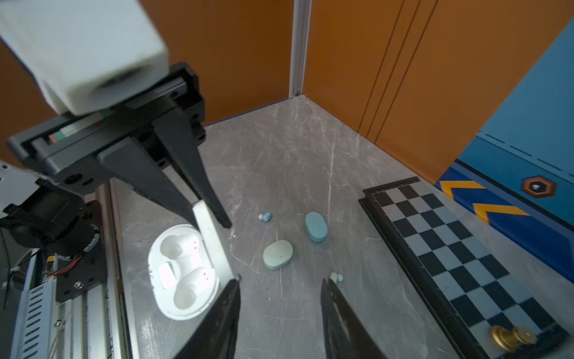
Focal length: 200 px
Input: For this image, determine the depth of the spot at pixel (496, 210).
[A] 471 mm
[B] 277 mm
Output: A
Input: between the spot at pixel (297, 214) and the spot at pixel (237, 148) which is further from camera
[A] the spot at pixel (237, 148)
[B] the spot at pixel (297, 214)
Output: A
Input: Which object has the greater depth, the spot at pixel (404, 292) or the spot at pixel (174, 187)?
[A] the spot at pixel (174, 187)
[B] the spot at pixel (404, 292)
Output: B
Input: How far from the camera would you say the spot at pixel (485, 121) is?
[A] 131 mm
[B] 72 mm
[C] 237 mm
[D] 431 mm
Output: D
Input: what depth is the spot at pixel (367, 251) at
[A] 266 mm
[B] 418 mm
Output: B
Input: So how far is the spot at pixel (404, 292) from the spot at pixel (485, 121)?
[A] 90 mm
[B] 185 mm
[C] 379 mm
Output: C
